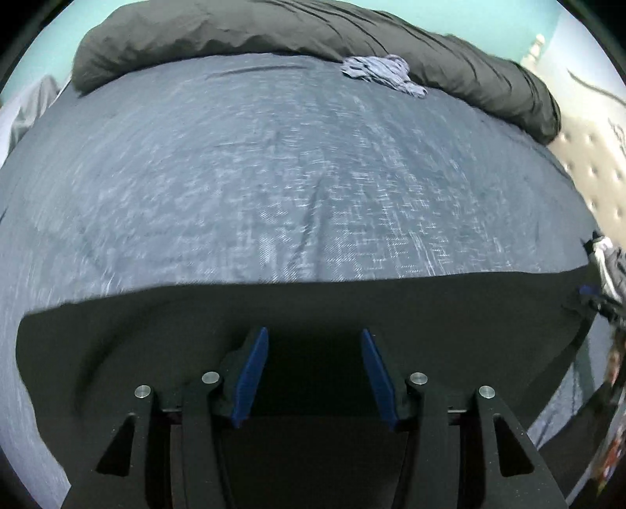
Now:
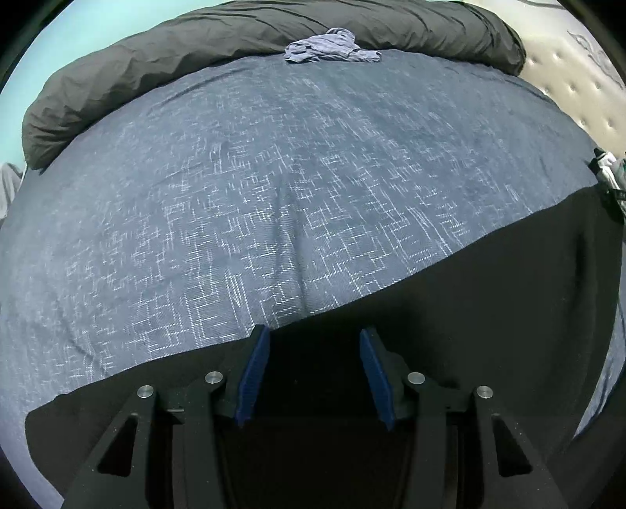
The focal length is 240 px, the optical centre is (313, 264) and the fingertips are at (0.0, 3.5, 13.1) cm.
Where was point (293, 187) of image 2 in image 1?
[327, 188]
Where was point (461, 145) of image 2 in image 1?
[468, 194]
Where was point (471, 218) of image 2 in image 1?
[456, 253]
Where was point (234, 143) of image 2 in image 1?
[286, 136]
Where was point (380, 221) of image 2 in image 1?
[387, 234]
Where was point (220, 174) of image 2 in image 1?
[270, 158]
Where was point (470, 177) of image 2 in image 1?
[466, 223]
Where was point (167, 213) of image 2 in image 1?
[218, 175]
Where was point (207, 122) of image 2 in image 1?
[264, 108]
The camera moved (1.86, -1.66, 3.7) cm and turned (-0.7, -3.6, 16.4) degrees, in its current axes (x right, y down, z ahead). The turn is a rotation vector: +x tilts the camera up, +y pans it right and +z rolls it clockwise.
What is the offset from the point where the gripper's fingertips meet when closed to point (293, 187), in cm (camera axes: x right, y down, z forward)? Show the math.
Match in image 1: (327, 188)
Lens distortion: small
Without the rotation = (327, 188) rotated by (0.7, 3.6, -16.4) degrees = (319, 182)
Parallax in x = 319 − 293 = 26 px
Pixels from centre = 319 − 313 = 6 px
Depth = (focal length × move right − pixels from centre × move ahead) ÷ parallax = (240 × 1.86 − 6 × 3.7) ÷ 26 = (446.4 − 22.2) ÷ 26 = 424.2 ÷ 26 = 16.3 cm
Right of the camera ≈ -1.4 cm
Down from the camera ≈ -5.4 cm
From the fingertips = (right, down, depth) − fingertips = (-1.4, -5.4, 16.3) − (0.0, 3.5, 13.1) = (-1.4, -8.9, 3.2) cm
Between the fingers? no
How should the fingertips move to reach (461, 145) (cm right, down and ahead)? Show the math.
Match in image 1: (468, 194)
Lens distortion: too large to triangulate
Depth by eye ≈ 19.7 cm
Right of the camera ≈ 15.9 cm
Down from the camera ≈ -12.8 cm
From the fingertips = (right, down, depth) − fingertips = (15.9, -12.8, 19.7) − (0.0, 3.5, 13.1) = (15.9, -16.3, 6.6) cm
Between the fingers? no
